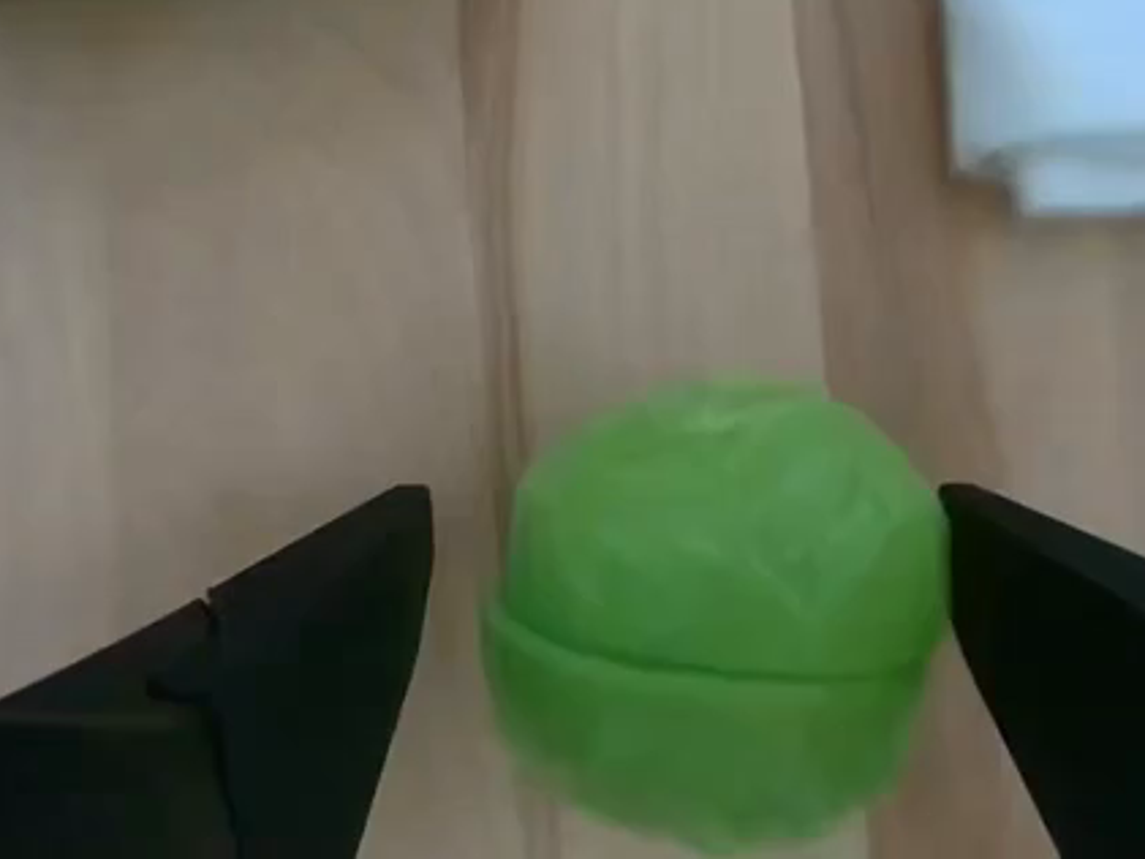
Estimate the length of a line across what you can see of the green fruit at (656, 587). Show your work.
Physical size ≈ 4.8 cm
Edges: (508, 542), (927, 671)
Size in the image = √((927 − 508)² + (671 − 542)²) = 438 px
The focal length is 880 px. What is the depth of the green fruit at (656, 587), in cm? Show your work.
Distance = focal length × physical size / size in the image = 880 × 4.8 / 438 = 9.6 cm
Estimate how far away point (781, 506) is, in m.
0.09
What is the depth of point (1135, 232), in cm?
13.1
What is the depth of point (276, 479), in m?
0.11
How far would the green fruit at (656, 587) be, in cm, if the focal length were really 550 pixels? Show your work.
Distance = focal length × physical size / size in the image = 550 × 4.8 / 438 = 6.0 cm
